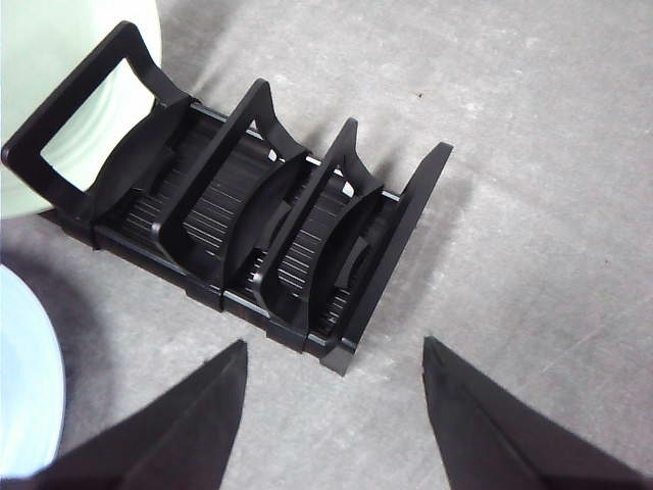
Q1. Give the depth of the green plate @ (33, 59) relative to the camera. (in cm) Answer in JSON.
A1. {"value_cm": 31.5}

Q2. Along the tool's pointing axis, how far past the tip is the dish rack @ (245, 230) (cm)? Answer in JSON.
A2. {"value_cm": 14.5}

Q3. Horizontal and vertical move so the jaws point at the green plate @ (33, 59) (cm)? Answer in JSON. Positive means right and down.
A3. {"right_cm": -20.7, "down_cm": -7.6}

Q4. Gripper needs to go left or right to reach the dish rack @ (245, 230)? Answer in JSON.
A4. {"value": "left"}

